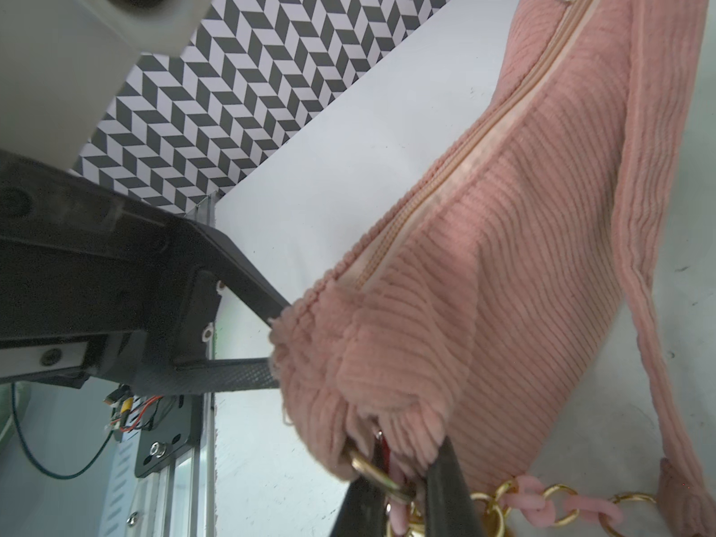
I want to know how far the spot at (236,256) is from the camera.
The depth is 12.7 cm.

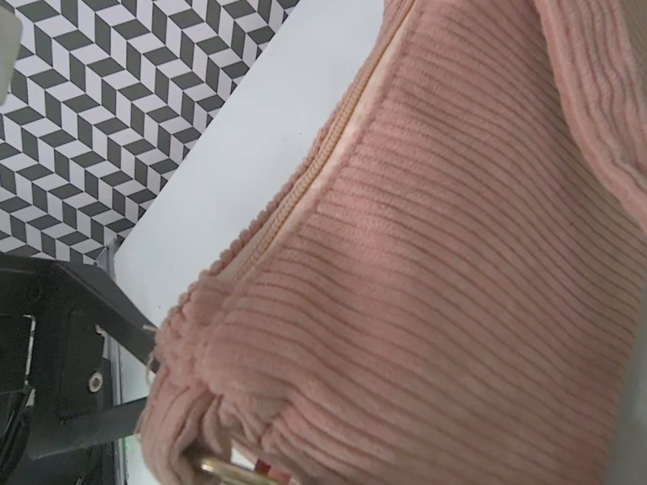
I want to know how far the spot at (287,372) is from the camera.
The depth is 9.7 cm.

